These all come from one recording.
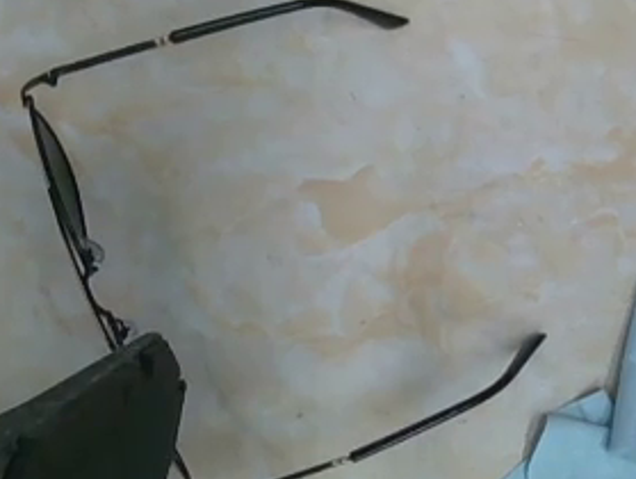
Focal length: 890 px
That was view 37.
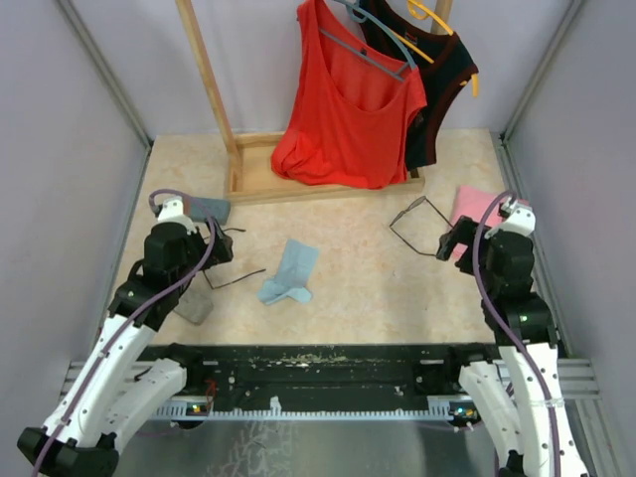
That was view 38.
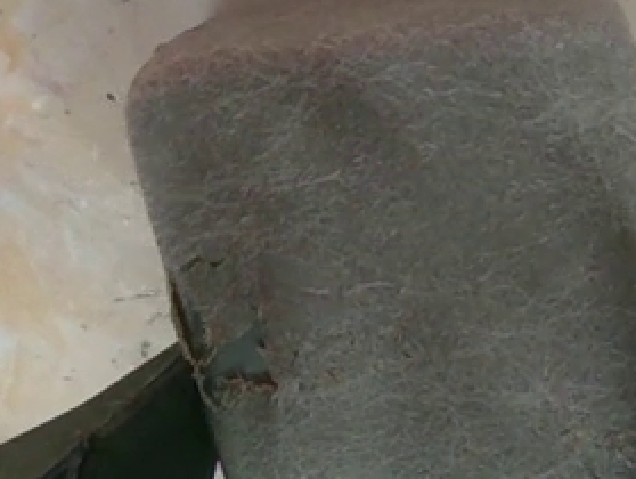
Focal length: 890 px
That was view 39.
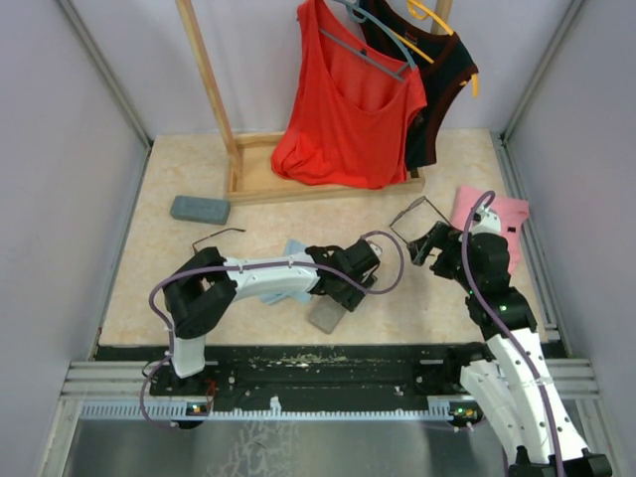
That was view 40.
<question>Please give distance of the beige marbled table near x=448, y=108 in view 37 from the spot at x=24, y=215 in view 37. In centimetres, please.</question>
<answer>16.6 cm</answer>
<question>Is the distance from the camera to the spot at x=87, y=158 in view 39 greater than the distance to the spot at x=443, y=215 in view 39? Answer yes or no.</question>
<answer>yes</answer>
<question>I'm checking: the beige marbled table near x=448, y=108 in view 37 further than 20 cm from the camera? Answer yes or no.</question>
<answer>yes</answer>
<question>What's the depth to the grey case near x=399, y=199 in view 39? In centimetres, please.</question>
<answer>11.3 cm</answer>
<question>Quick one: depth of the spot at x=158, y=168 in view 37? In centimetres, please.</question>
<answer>34.4 cm</answer>
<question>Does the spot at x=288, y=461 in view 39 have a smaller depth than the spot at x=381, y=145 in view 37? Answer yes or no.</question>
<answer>yes</answer>
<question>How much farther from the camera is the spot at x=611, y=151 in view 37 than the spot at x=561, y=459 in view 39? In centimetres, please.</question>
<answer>23.9 cm</answer>
